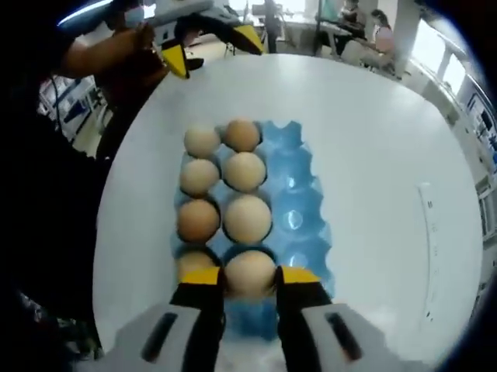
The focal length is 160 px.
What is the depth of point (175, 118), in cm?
25.7
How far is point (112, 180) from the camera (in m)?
0.216
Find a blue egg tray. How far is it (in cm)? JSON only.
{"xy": [297, 240], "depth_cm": 13.4}
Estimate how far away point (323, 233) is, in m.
0.127
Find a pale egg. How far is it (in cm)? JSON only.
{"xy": [249, 271], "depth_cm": 9.6}
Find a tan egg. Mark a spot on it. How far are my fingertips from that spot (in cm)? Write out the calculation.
Where the fingertips would meet: pixel (263, 257), depth ≈ 12.8 cm
Tan egg: pixel (242, 136), depth ≈ 16.6 cm
Ahead = object depth − fingertip depth = 16.6 − 12.8 = 3.8 cm
Right of the fingertips ≈ -1.9 cm
Down from the fingertips ≈ -11.4 cm
Total distance = √(ahead² + right² + down²) = √(3.8² + (-1.9)² + (-11.4)²) = 12.2 cm
